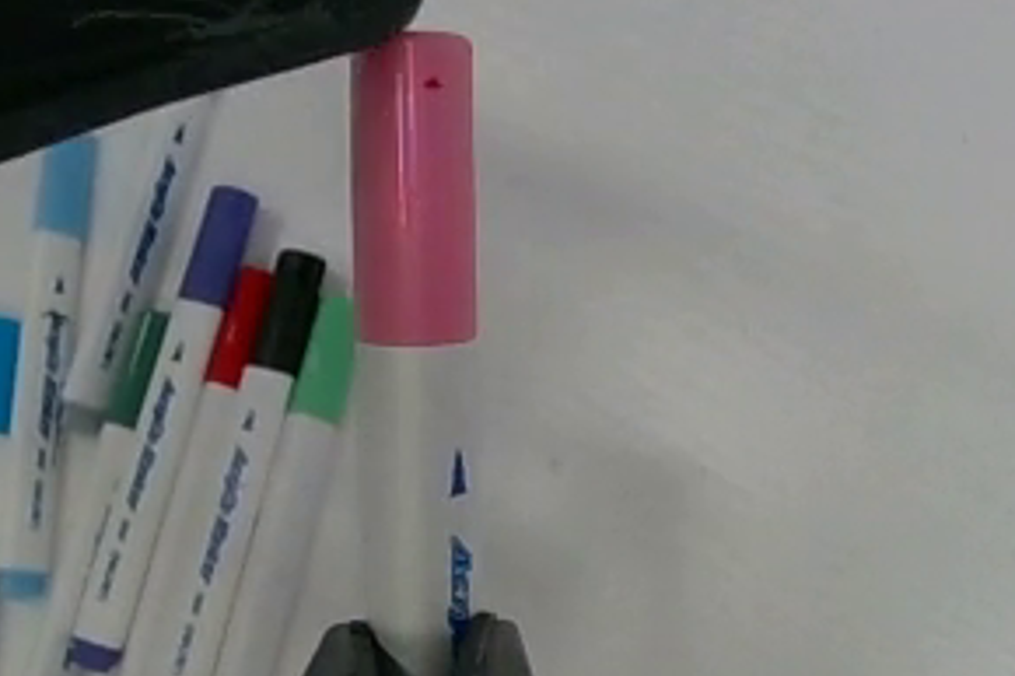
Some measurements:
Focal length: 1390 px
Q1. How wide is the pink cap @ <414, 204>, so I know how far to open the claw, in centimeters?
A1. 1cm

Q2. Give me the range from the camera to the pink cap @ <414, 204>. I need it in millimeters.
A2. 130mm

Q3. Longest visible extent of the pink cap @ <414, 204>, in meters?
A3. 0.03m

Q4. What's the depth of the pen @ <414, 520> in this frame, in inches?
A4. 5in

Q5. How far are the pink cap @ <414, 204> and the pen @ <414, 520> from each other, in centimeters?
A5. 3cm

